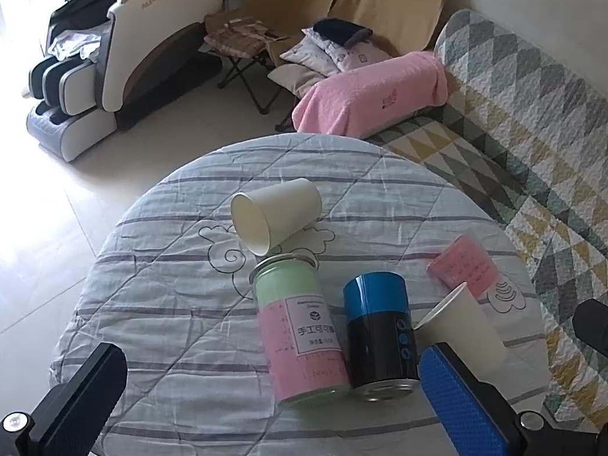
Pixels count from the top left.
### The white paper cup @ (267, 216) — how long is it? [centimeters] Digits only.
10.4

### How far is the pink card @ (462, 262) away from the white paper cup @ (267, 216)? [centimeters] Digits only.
22.1

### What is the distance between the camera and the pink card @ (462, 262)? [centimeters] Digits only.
35.1

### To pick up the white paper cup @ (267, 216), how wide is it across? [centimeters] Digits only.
6.0

